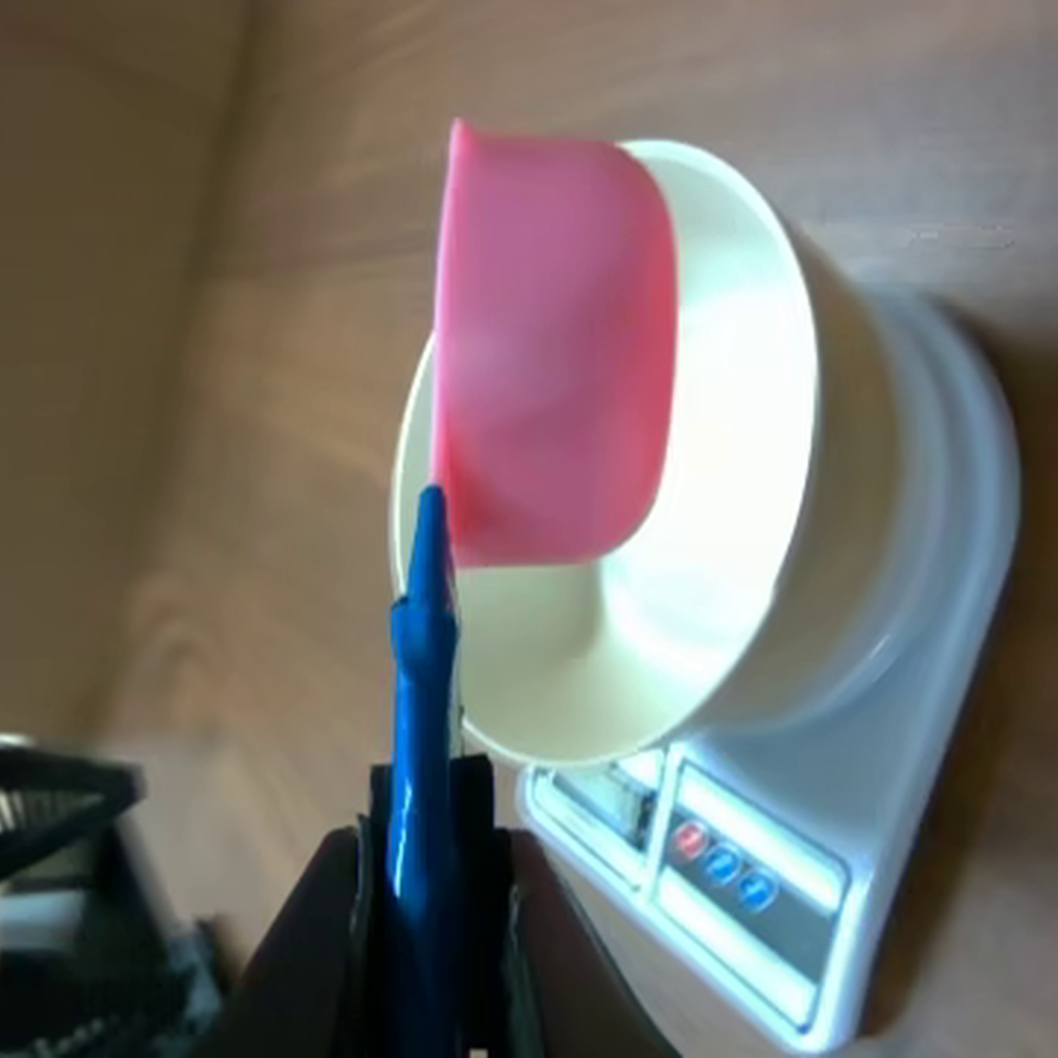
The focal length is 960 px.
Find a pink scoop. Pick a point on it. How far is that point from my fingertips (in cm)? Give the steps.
Where the fingertips would meet: at (438, 877), depth ≈ 9.5 cm
Pink scoop: at (556, 274), depth ≈ 13.4 cm
Ahead = object depth - fingertip depth = 13.4 - 9.5 = 3.9 cm
Right of the fingertips ≈ 1.7 cm
Down from the fingertips ≈ -7.0 cm
Total distance = √(ahead² + right² + down²) = √(3.9² + 1.7² + (-7.0)²) = 8.2 cm
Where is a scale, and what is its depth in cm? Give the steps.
Location: (739, 833)
Opposite edges: (662, 942), (1016, 446)
Apparent span = √((1016 - 662)² + (942 - 446)²) = 609 px
True span ≈ 18.9 cm
Depth = focal length · true span / apparent span = 960 · 18.9 / 609 = 29.8 cm
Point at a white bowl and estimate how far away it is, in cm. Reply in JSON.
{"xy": [609, 642], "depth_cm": 31.6}
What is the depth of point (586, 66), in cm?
43.9
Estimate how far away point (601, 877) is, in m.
0.345
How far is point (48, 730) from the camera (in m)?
1.011
